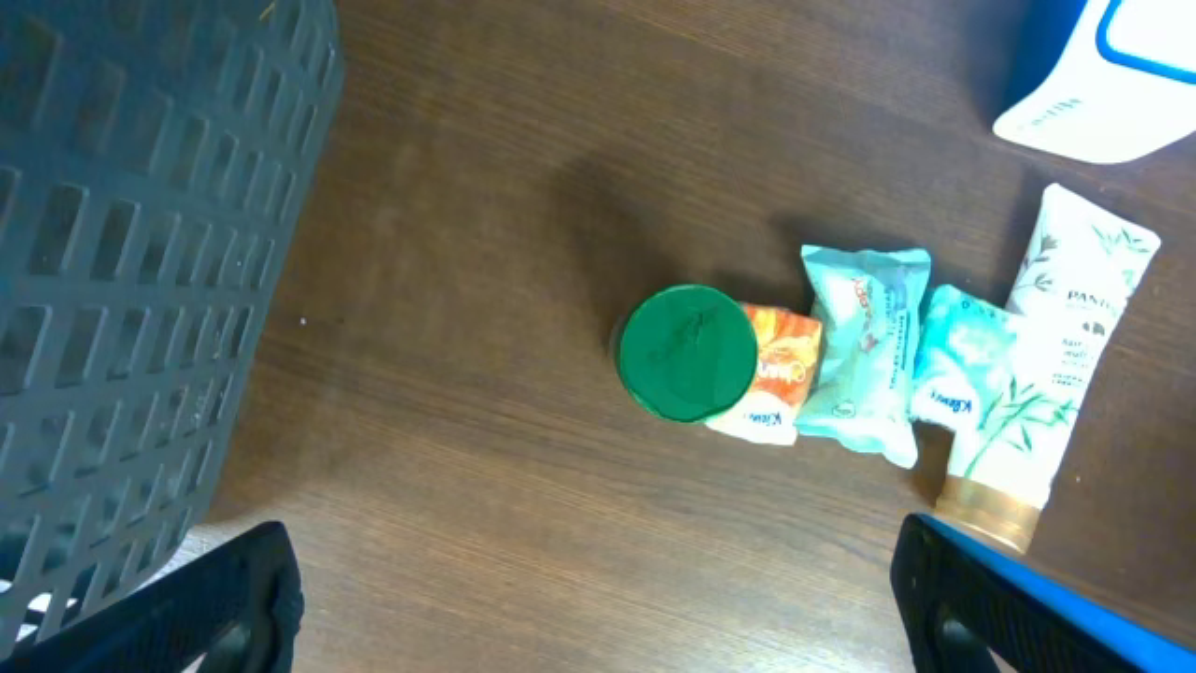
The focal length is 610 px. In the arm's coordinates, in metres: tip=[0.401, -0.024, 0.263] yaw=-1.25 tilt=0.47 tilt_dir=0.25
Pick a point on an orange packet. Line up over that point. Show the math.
Orange packet: pixel (757, 421)
Spot straight below the gripper: (581, 399)
Gap right in the image ≈ 0.100 m
Gap up in the image ≈ -0.009 m
Image right, in the arm's axes = (cos(yaw), sin(yaw)) = (cos(-1.25), sin(-1.25)) = (0.315, -0.949)
Image up, in the arm's axes = (-sin(yaw), cos(yaw)) = (0.949, 0.315)
Move = gap right × image right + gap up × image up = 0.100 × (0.315, -0.949) + (-0.009) × (0.949, 0.315) = (0.023, -0.098) m
Target = tip + move = (0.401, -0.024) + (0.023, -0.098) = (0.424, -0.122) m
Length of the move = √(0.023² + (-0.098)²) = 0.101 m
Lined up before the move (within 0.02 m)? 0.101 ≥ 0.02, so no
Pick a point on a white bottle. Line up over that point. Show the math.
White bottle: pixel (1107, 111)
Spot straight below the gripper: (581, 399)
Gap right in the image ≈ 0.281 m
Gap up in the image ≈ 0.163 m
Image right, in the arm's axes = (cos(yaw), sin(yaw)) = (cos(-1.25), sin(-1.25)) = (0.315, -0.949)
Image up, in the arm's axes = (-sin(yaw), cos(yaw)) = (0.949, 0.315)
Move = gap right × image right + gap up × image up = 0.281 × (0.315, -0.949) + 0.163 × (0.949, 0.315) = (0.243, -0.215) m
Target = tip + move = (0.401, -0.024) + (0.243, -0.215) = (0.644, -0.239) m
Length of the move = √(0.243² + (-0.215)²) = 0.324 m
Lined up before the move (within 0.02 m)? 0.324 ≥ 0.02, so no
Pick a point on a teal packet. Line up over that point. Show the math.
Teal packet: pixel (869, 283)
Spot straight below the gripper: (581, 399)
Gap right in the image ≈ 0.160 m
Gap up in the image ≈ 0.069 m
Image right, in the arm's axes = (cos(yaw), sin(yaw)) = (cos(-1.25), sin(-1.25)) = (0.315, -0.949)
Image up, in the arm's axes = (-sin(yaw), cos(yaw)) = (0.949, 0.315)
Move = gap right × image right + gap up × image up = 0.160 × (0.315, -0.949) + 0.069 × (0.949, 0.315) = (0.116, -0.130) m
Target = tip + move = (0.401, -0.024) + (0.116, -0.130) = (0.517, -0.154) m
Length of the move = √(0.116² + (-0.130)²) = 0.174 m
Lined up before the move (within 0.02 m)? 0.174 ≥ 0.02, so no
